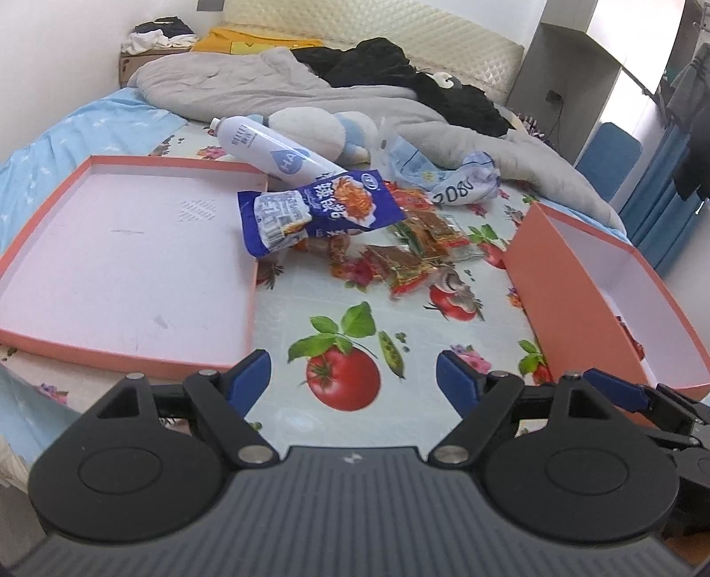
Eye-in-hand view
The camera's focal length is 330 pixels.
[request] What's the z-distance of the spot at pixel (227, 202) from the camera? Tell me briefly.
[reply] 16.9 in or so.
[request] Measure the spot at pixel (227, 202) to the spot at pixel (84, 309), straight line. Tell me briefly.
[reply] Straight line: 9.7 in.
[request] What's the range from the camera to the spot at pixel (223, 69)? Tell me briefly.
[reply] The camera is 33.1 in from the spot at pixel (223, 69).
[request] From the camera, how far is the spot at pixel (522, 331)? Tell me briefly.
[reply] The depth is 15.4 in.
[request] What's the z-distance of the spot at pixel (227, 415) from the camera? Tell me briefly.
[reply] I'd say 2.8 in.
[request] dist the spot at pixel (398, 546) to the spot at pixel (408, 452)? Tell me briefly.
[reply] Close to 0.9 in.
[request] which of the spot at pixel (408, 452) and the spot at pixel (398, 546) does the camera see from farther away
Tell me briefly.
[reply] It would be the spot at pixel (408, 452).
